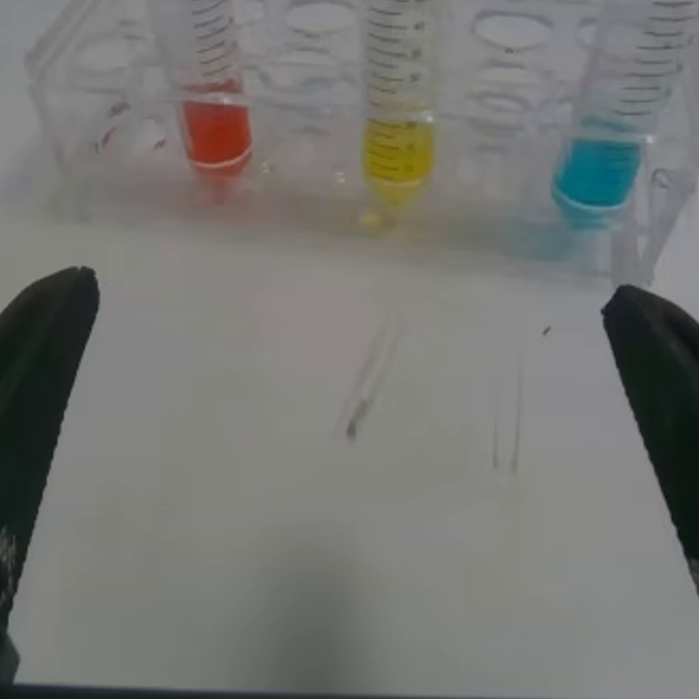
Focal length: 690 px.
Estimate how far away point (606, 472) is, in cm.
22.2
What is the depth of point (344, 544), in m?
0.21
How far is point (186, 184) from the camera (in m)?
0.31
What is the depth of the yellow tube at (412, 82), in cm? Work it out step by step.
Actual size ≈ 2.5 cm
Opposite edges: (365, 82), (440, 82)
Apparent size = 440 − 365 = 75 px
Distance = focal length × actual size ÷ apparent size = 690 × 2.5 ÷ 75 = 23.0 cm
